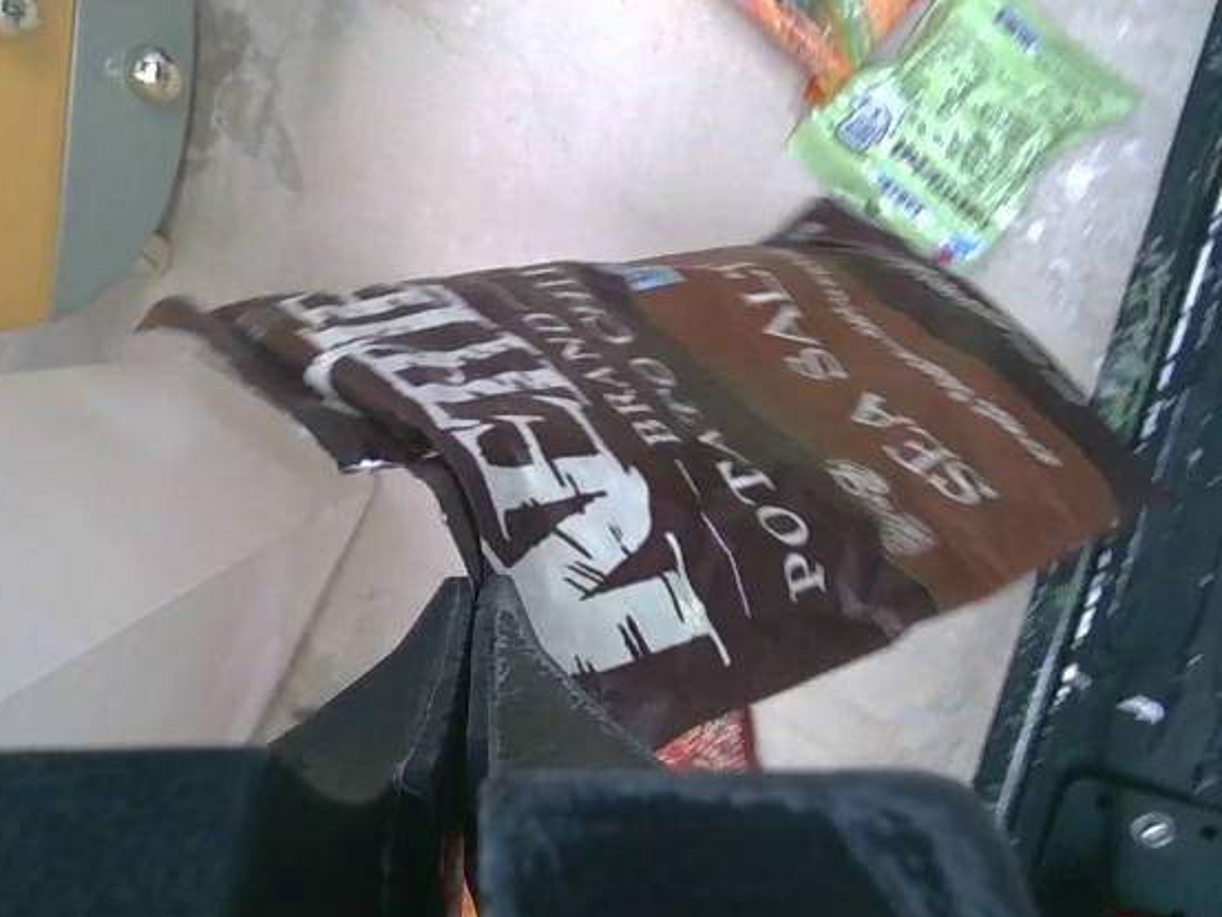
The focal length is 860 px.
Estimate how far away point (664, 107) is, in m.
0.373
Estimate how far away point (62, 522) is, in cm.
26.2
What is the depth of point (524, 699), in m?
0.090
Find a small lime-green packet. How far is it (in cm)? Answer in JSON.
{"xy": [935, 142], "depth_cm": 34.0}
